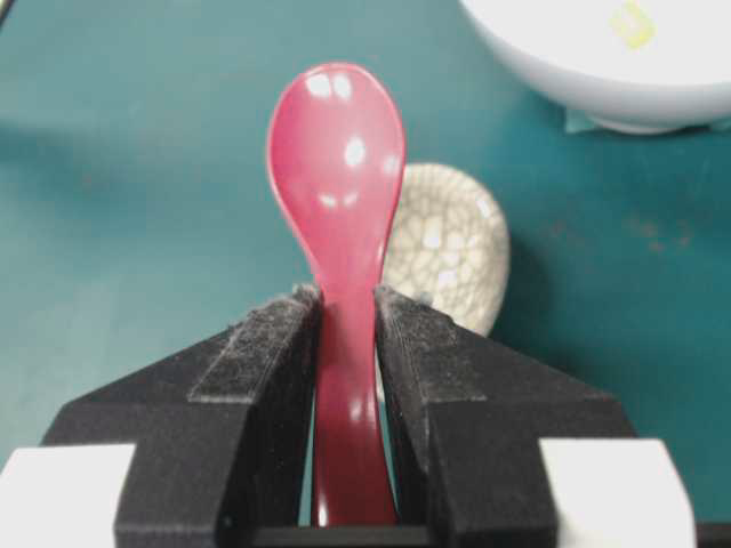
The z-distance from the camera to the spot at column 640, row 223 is 25.9 centimetres.
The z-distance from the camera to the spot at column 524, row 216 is 26.9 centimetres.
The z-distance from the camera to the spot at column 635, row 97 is 21.9 centimetres.
